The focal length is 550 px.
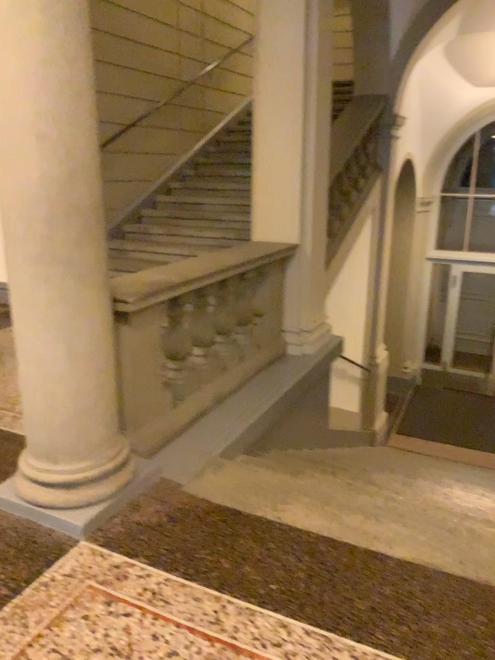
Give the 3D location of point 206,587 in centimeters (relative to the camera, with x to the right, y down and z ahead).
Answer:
(-14, 93, 195)

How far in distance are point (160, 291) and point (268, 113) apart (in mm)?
1934

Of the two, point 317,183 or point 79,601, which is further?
point 317,183

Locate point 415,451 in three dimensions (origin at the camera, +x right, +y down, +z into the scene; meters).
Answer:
(1.45, 1.10, 4.75)

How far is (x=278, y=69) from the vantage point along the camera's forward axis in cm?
398

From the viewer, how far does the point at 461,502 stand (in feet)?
9.27

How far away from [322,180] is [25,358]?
2781 mm

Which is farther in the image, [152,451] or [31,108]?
[152,451]

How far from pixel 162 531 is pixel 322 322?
2765mm

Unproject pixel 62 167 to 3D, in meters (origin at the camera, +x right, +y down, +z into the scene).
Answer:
(-0.68, -0.57, 2.02)

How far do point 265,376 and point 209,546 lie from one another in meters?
1.90

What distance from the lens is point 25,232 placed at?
2.05 metres

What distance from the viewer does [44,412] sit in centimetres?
227

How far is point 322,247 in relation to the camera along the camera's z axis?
4.48m

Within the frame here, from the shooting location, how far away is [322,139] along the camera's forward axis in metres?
4.14

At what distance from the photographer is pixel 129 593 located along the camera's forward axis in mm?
1931

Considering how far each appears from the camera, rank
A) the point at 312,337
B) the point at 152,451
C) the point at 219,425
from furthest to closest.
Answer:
the point at 312,337, the point at 219,425, the point at 152,451

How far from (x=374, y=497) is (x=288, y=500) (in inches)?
19.2

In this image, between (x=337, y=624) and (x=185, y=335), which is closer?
(x=337, y=624)

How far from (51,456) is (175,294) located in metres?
1.07

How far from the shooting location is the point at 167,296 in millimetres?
2918

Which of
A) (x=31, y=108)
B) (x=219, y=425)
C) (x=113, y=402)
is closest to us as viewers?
(x=31, y=108)

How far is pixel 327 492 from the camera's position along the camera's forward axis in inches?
101
